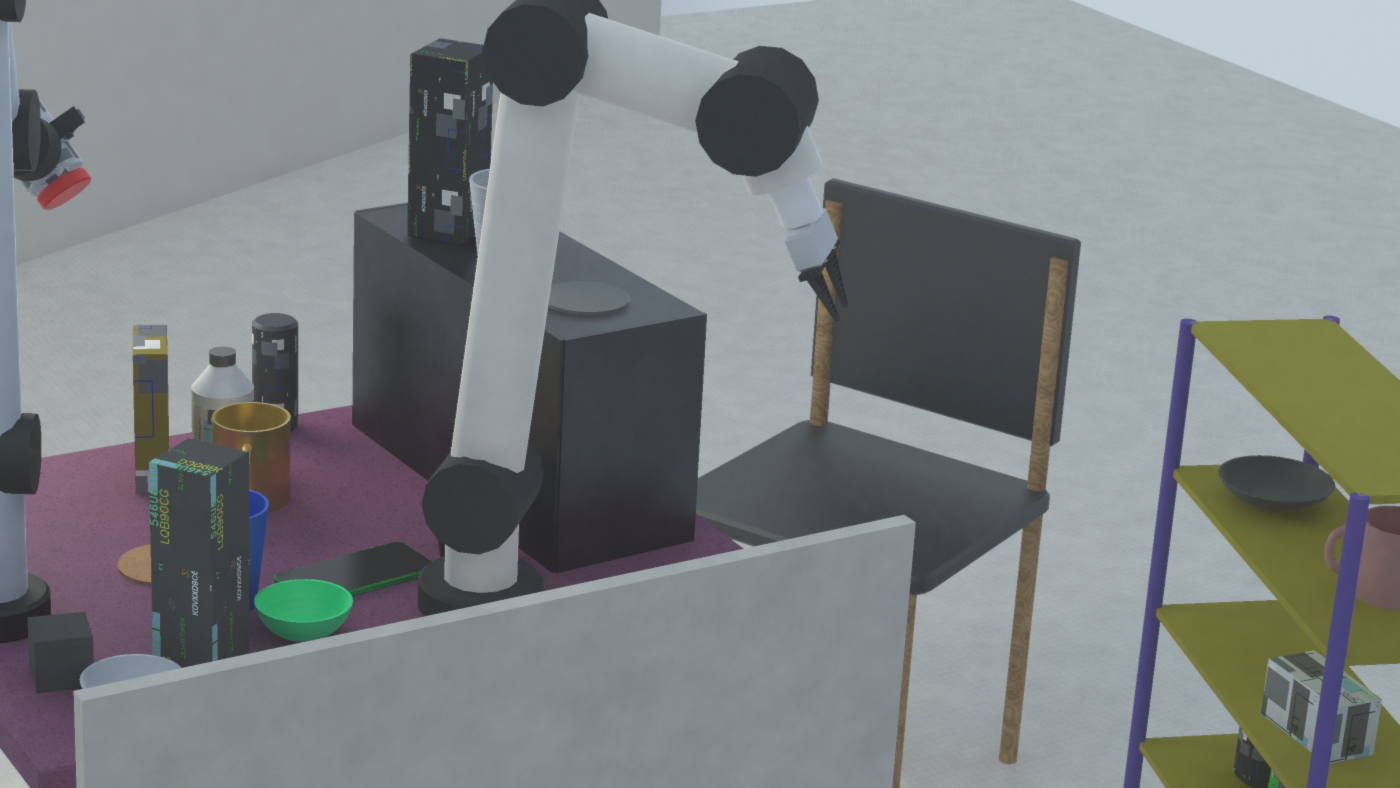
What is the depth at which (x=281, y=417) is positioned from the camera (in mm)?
3213

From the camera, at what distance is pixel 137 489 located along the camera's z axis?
126.53 inches

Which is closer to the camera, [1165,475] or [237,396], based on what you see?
[237,396]

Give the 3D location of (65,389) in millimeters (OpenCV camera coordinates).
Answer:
(-1235, -9, 5691)

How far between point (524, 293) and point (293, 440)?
640 millimetres

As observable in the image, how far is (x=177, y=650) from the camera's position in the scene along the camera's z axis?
283.4 centimetres

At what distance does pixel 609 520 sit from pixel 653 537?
66mm

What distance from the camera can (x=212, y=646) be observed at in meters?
2.815

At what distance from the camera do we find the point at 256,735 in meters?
2.572

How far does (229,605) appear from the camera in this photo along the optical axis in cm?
283.0

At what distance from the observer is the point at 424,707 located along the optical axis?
2658 millimetres

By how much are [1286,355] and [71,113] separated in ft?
4.705

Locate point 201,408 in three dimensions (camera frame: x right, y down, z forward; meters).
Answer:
(-0.552, 0.016, 3.238)

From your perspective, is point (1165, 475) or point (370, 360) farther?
point (1165, 475)

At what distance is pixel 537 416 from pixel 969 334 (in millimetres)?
1399

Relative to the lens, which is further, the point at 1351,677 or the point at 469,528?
the point at 1351,677

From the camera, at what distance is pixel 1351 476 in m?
3.134

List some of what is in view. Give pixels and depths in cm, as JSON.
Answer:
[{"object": "box", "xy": [149, 399], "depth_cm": 317.7}]
